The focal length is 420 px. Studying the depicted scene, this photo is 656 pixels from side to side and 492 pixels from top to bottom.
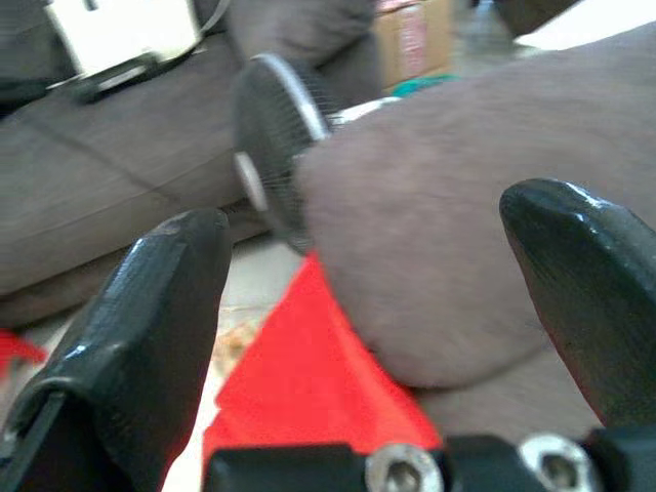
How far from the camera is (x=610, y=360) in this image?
0.070m

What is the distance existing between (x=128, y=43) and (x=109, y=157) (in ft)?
0.981

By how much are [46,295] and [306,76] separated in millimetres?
798

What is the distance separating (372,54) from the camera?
78.7cm

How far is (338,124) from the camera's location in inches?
21.36

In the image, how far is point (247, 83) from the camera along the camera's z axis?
60.9 centimetres

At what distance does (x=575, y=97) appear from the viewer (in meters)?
0.354

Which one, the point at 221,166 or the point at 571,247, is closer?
the point at 571,247

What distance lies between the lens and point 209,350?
84mm

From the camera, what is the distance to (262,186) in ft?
2.046

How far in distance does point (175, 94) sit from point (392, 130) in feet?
2.027

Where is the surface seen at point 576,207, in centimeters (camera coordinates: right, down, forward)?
(4.7, -0.6, 7.7)

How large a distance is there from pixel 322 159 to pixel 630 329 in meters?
0.336

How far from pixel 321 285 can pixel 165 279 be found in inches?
13.14

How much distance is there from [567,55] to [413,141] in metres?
0.191

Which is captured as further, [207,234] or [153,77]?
[153,77]

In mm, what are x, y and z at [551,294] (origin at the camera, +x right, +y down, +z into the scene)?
(47, 11, 85)

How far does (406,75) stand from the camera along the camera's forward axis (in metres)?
1.019

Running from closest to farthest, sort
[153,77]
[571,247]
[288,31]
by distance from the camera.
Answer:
[571,247] < [288,31] < [153,77]

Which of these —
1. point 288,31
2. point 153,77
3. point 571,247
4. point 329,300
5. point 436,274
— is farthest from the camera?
point 153,77

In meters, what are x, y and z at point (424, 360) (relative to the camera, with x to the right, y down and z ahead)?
(0.077, 0.093, 0.324)

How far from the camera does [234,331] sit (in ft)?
3.082

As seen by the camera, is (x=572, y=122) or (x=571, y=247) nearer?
(x=571, y=247)
